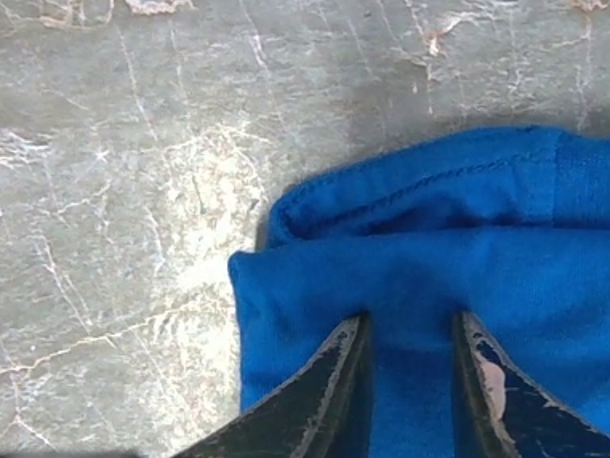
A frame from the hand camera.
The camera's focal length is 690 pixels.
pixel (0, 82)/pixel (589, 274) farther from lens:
pixel (0, 82)
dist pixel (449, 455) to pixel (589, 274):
4.8cm
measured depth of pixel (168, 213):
15.6cm
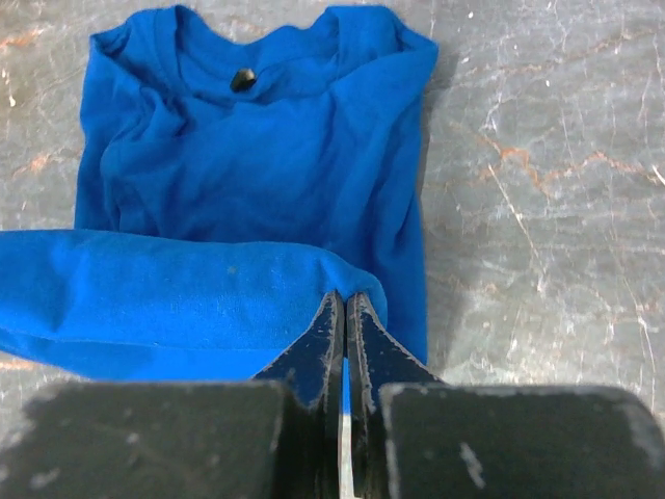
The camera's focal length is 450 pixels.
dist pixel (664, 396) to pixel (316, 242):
22.2cm
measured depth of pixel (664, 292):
24.4cm
